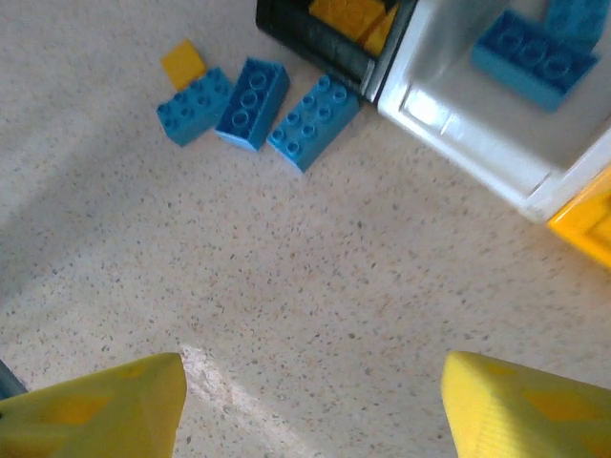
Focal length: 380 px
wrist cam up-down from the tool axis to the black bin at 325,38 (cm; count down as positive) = -8
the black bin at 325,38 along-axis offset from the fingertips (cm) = 21
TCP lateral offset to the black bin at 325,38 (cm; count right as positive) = 1
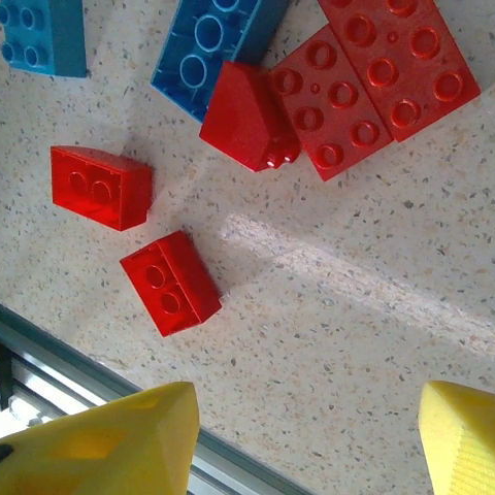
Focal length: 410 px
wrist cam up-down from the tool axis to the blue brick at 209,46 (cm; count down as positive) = -7
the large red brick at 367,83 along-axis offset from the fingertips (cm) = 9
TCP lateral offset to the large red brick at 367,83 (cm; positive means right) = 2
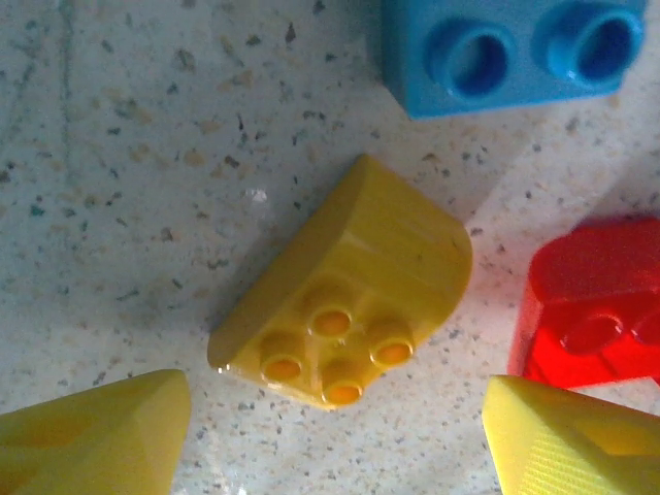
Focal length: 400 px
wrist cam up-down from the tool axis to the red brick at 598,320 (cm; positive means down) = -2
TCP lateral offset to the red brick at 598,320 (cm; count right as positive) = 5
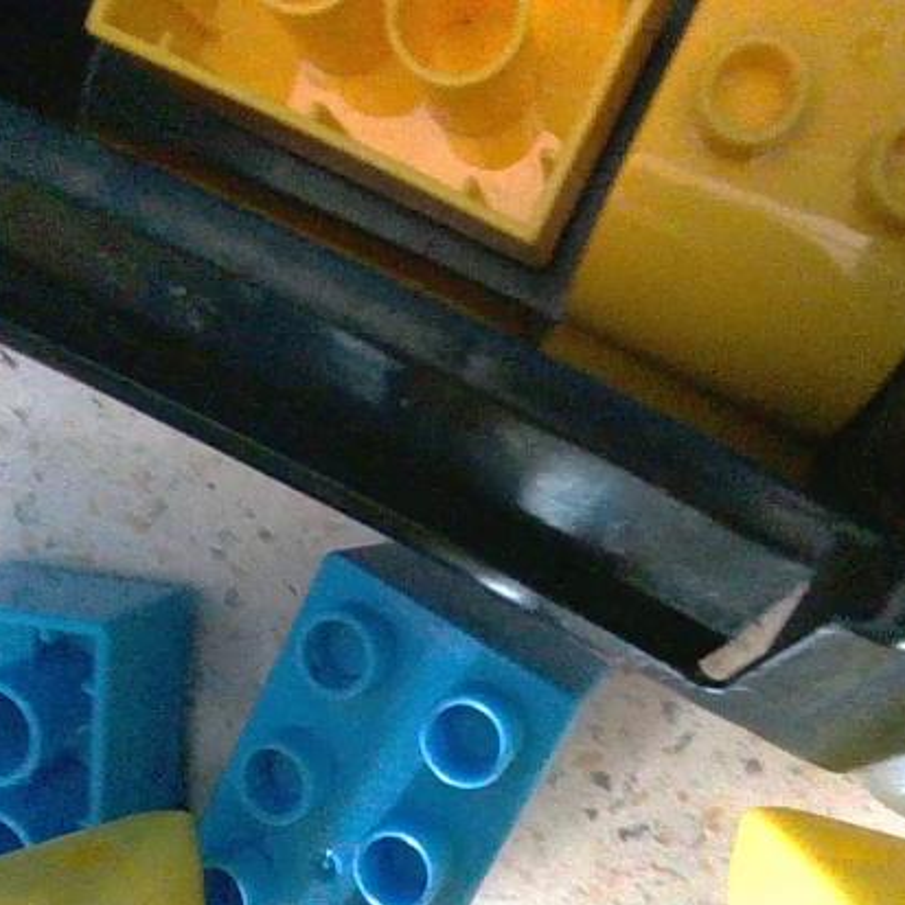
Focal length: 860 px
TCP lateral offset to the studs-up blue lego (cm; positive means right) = -1
